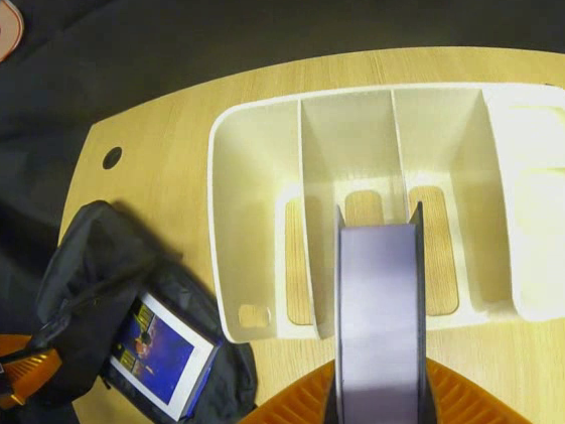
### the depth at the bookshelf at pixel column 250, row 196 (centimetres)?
36.2 cm

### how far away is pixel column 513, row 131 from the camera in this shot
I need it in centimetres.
21.2 cm

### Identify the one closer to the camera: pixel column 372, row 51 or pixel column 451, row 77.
pixel column 451, row 77

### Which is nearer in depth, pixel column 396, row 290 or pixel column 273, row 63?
pixel column 396, row 290

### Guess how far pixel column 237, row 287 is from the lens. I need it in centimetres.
30.1 cm

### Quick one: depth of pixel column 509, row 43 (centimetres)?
39.1 cm

